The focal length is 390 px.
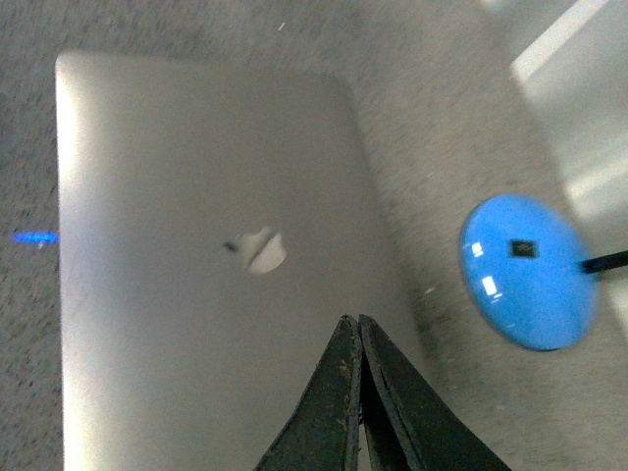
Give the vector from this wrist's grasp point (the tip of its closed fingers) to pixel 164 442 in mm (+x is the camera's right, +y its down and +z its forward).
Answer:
(-85, 82, 99)

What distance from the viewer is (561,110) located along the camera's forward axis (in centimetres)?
42.7

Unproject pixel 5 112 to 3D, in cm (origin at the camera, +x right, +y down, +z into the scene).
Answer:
(-19.1, -7.9, 23.9)

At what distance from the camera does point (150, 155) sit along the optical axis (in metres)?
0.251

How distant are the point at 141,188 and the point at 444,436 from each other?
0.752 feet

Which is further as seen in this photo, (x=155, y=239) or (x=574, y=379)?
(x=574, y=379)

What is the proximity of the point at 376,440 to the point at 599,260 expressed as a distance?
32.3 cm

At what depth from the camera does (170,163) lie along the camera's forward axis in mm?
253

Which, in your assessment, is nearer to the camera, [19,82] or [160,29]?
[19,82]

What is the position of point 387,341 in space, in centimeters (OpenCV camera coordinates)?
(1.6, 2.2, 8.6)

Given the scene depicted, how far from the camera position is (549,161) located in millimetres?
417

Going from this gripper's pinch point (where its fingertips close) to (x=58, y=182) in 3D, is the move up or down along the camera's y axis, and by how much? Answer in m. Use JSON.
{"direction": "up", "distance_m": 0.058}

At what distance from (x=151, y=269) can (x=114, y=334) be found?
1.58 inches

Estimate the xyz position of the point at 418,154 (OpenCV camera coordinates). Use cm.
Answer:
(9.3, -7.7, 35.0)

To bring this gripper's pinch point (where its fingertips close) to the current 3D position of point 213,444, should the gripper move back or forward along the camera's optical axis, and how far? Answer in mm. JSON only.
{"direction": "forward", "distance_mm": 105}

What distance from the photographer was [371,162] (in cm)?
32.8

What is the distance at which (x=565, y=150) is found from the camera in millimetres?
427

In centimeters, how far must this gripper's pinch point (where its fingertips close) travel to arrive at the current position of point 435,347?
21.0

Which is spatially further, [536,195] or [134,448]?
[536,195]

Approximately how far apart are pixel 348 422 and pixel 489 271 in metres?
0.279

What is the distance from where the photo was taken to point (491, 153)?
0.386 metres

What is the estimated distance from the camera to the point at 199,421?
0.207 m

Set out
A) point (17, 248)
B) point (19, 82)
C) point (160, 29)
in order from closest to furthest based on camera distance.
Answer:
point (17, 248) → point (19, 82) → point (160, 29)

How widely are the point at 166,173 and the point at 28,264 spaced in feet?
0.302

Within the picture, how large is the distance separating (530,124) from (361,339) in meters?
0.436

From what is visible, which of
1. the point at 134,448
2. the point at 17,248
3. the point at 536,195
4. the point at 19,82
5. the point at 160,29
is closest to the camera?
the point at 134,448

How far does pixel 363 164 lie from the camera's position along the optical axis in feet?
1.031
